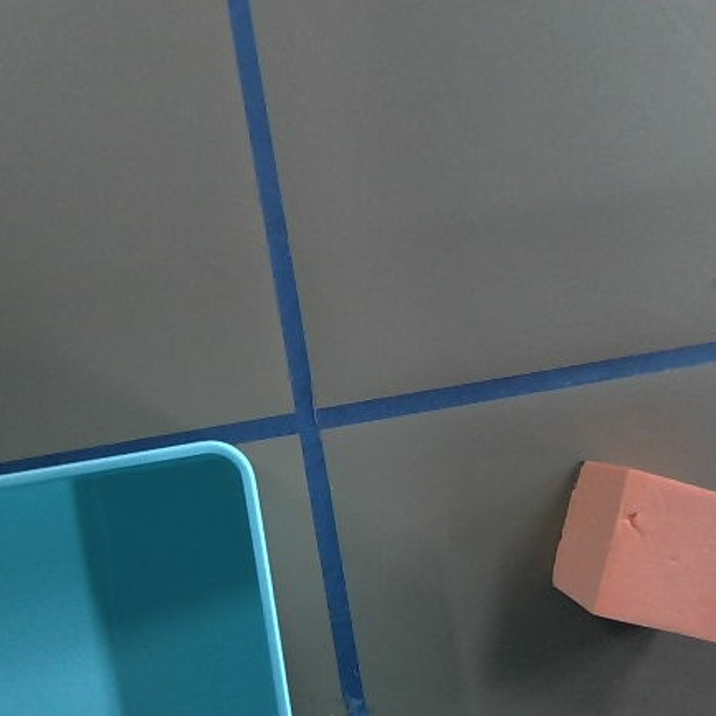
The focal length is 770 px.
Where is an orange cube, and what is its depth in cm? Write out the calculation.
Location: (663, 549)
Endpoints: (640, 625), (675, 481)
Span in the image = sqrt((675 - 640)^2 + (625 - 481)^2) = 148 px
True span ≈ 6.0 cm
Depth = focal length * true span / span in the image = 770 * 6.0 / 148 = 31.2 cm
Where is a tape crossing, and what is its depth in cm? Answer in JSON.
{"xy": [308, 417], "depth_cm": 35.8}
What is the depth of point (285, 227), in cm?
35.7
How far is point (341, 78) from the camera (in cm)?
35.8
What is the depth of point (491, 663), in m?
0.366
